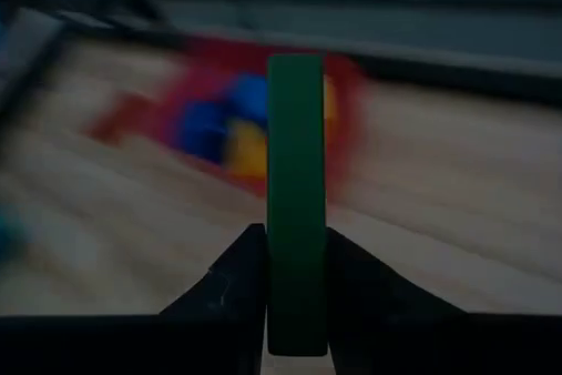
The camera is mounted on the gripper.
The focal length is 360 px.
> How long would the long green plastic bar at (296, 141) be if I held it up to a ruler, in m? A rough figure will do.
around 0.08 metres
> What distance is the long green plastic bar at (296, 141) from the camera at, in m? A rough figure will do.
around 0.09 metres
